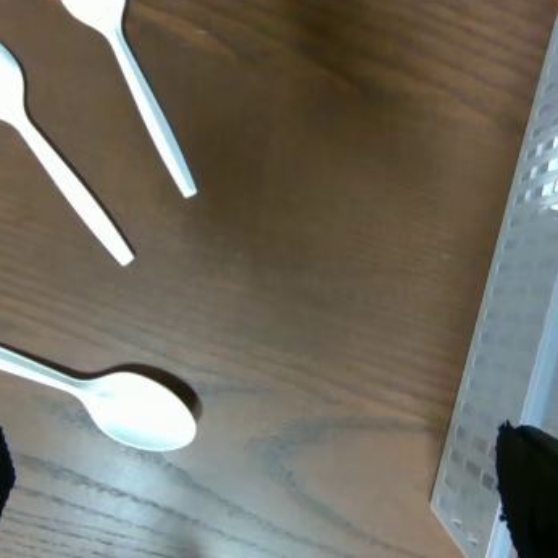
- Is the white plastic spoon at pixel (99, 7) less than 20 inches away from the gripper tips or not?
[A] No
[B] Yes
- B
